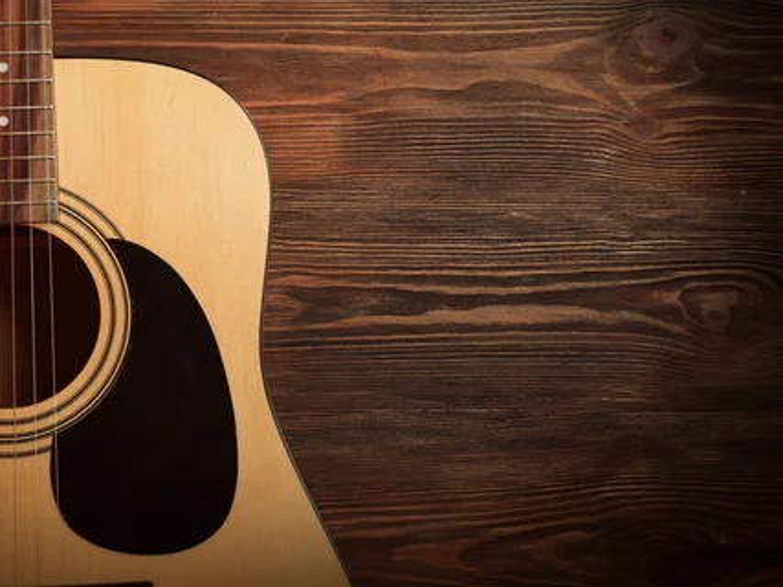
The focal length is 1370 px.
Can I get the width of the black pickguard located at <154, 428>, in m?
roughly 0.094m
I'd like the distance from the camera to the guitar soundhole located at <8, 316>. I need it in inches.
The guitar soundhole located at <8, 316> sits about 31.6in away.
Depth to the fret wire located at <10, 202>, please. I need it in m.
Roughly 0.761m from the viewpoint.
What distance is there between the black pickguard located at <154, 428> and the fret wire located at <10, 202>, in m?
They're about 0.148m apart.
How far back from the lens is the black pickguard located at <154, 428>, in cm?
I'd say 74.7cm.
